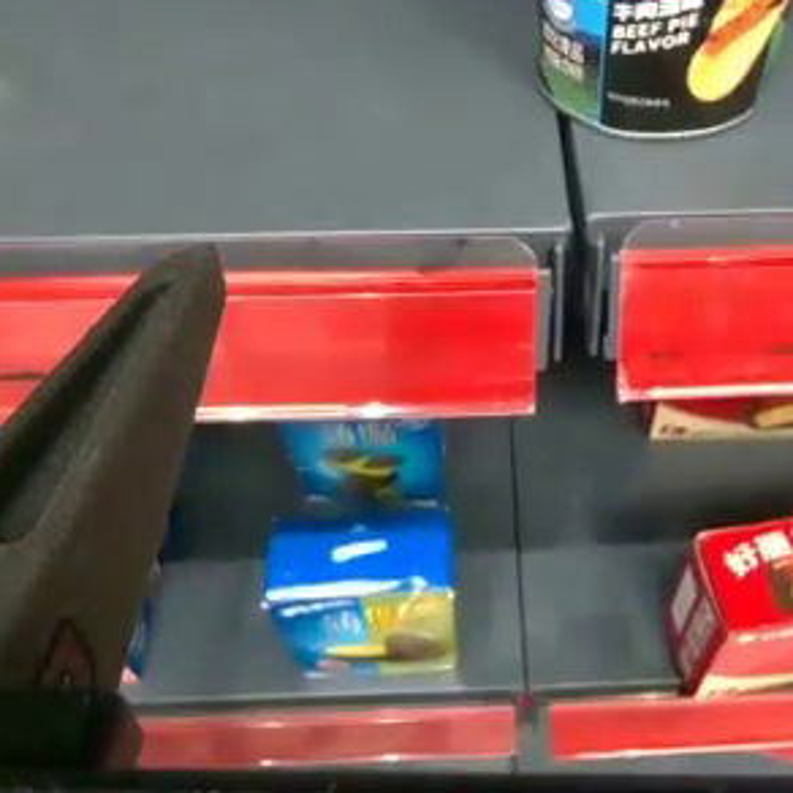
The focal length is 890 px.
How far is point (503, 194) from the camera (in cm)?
22.2
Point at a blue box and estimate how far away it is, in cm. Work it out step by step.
Pixel: (362, 571)
Endpoints: (264, 595), (451, 590)
Apparent size = √((451 - 264)² + (595 - 590)²) = 187 px
Physical size ≈ 9.1 cm
Depth = focal length · physical size / apparent size = 890 · 9.1 / 187 = 43.3 cm
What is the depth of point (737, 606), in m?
0.45
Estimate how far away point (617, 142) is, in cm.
23.1
